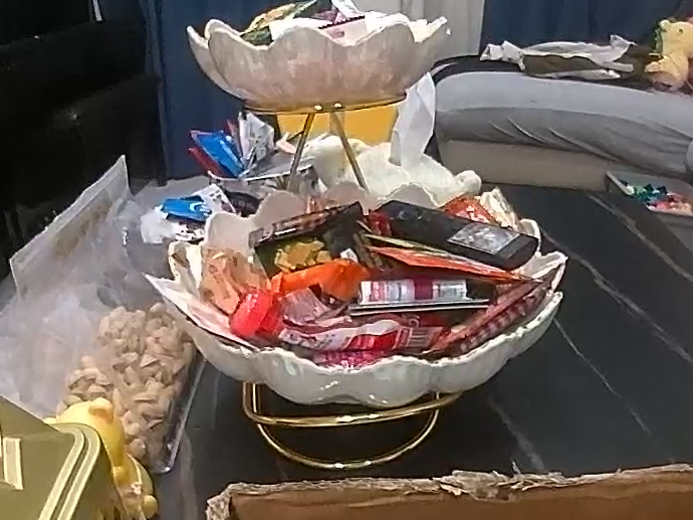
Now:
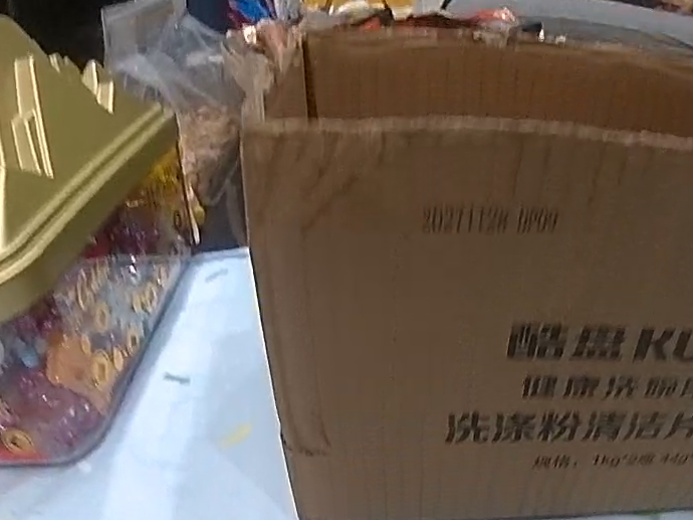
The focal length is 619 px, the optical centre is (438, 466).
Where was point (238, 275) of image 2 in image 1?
out of view
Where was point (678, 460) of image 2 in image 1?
out of view
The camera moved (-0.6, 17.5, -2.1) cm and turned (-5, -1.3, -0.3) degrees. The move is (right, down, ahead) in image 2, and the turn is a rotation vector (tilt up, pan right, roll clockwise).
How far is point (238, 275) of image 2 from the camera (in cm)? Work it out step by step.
In image 1: out of view, so can't triangulate
Depth ≈ 35.2 cm
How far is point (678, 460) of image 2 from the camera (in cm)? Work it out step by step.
In image 1: out of view, so can't triangulate
Depth ≈ 21.6 cm
